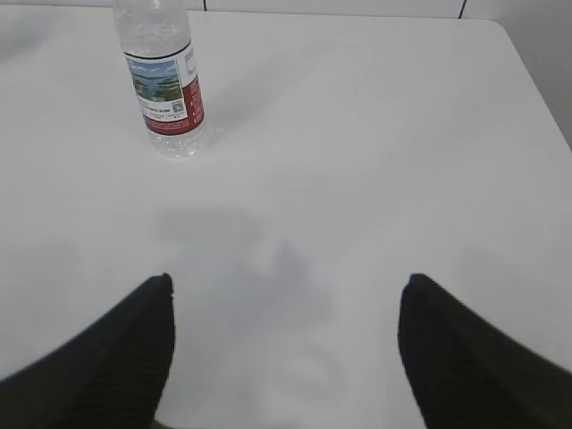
[INFO] depth of the spot at (x=504, y=128) (centimetres): 52
[INFO] nearer the camera, the spot at (x=22, y=250) or the spot at (x=431, y=340): spot at (x=431, y=340)
[INFO] which nearer the spot at (x=134, y=137) or the spot at (x=475, y=252): spot at (x=475, y=252)
[INFO] the spot at (x=28, y=82) depth (from camera) (centimetres): 56
[INFO] the spot at (x=448, y=143) depth value (centimetres): 50
